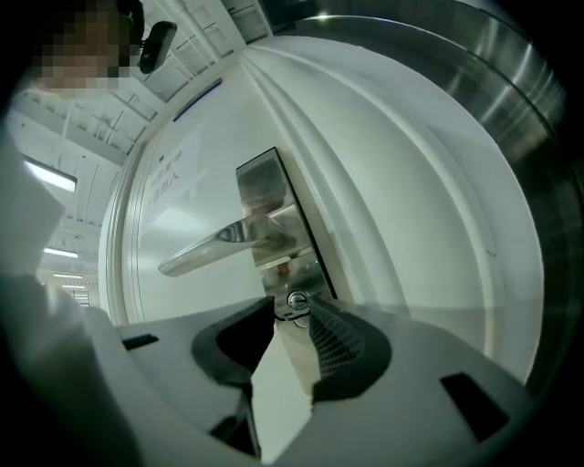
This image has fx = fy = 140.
The range from the camera to the handle located at column 214, row 248 is 103 millimetres.
The camera sees the round cylinder located at column 297, row 298 at a depth of 125 millimetres.
Between the surface at column 207, row 243 and the surface at column 213, row 223, the more distant from the lens is the surface at column 213, row 223.
Out of the surface at column 275, row 247 and the surface at column 205, row 251, closest to the camera is the surface at column 205, row 251.
The Euclidean distance from the handle located at column 214, row 248 to the round cylinder located at column 297, row 298 measures 87 millimetres.
